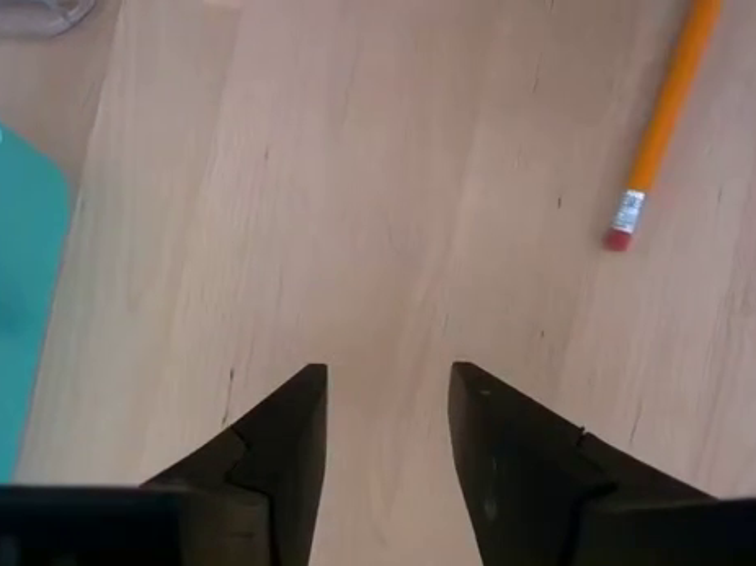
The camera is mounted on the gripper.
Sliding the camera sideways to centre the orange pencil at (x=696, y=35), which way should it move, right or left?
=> right
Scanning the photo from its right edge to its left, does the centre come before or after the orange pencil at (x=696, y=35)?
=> after
